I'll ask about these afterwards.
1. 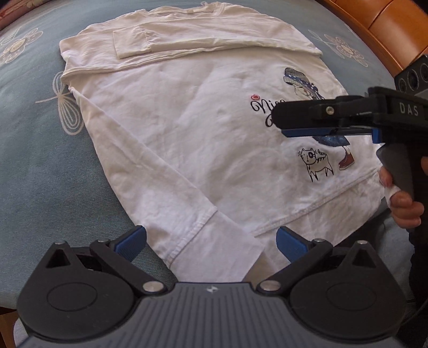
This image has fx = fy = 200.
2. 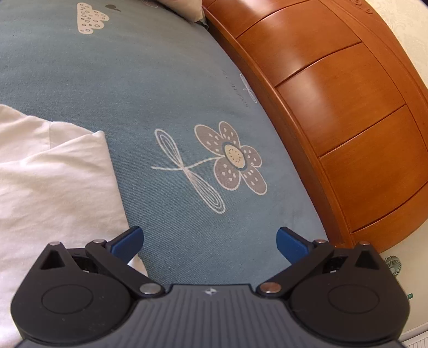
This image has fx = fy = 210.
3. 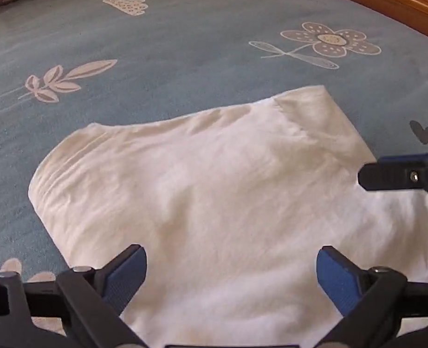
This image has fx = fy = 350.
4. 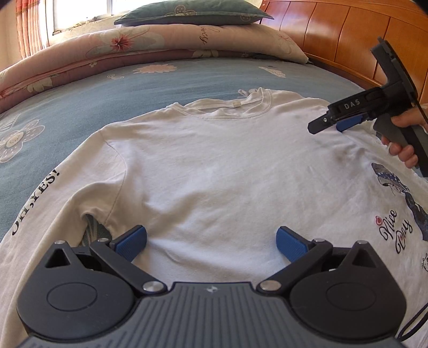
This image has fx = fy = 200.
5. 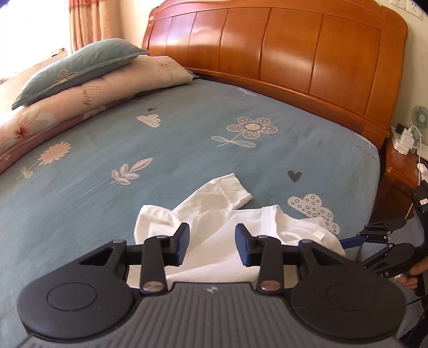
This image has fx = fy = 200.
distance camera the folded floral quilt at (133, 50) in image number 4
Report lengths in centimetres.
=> Roughly 61.4 cm.
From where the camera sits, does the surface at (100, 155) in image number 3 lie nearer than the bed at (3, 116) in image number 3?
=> Yes.
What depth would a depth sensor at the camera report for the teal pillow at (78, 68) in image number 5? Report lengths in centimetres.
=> Roughly 66.0 cm.
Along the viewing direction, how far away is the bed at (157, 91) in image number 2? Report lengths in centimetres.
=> Roughly 27.0 cm.
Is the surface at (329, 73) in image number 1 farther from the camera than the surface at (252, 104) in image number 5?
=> No.
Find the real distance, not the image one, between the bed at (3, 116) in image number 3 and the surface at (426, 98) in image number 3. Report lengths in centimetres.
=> Roughly 50.5 cm.
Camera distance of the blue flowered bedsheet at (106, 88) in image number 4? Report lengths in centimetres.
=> Roughly 42.0 cm.
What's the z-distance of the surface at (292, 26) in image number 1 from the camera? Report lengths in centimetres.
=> Roughly 36.3 cm.
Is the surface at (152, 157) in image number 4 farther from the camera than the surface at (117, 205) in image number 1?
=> Yes.
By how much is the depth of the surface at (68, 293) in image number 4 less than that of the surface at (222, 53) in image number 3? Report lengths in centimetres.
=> 38.8 cm.
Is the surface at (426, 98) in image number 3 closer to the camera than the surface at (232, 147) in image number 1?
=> No.
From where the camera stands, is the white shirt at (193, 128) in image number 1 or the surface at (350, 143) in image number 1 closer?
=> The white shirt at (193, 128) in image number 1.
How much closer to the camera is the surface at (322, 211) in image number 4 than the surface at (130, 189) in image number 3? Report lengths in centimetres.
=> 5.2 cm.
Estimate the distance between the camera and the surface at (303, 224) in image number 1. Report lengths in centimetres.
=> Roughly 19.9 cm.
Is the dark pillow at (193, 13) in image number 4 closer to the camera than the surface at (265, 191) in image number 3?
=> No.
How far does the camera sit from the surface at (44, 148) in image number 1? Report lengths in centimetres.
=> Roughly 17.3 cm.
